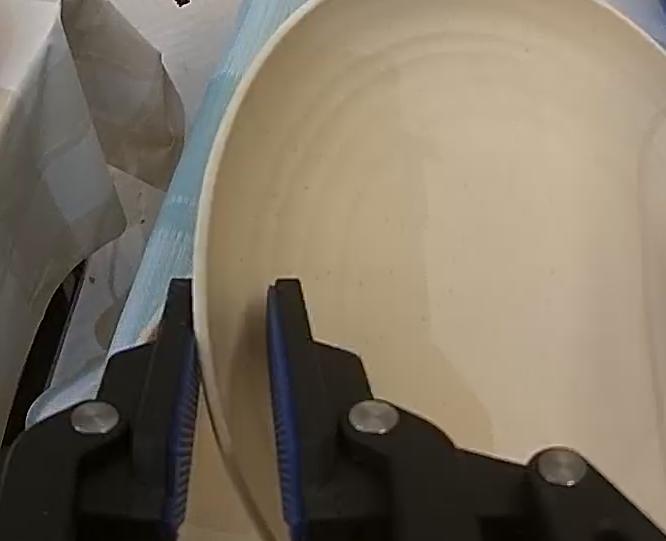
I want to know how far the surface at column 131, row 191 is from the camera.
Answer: Looks like 783 millimeters.
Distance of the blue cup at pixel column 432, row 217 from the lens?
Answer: This image doesn't seem to have a blue cup in it.
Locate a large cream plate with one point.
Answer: column 482, row 233
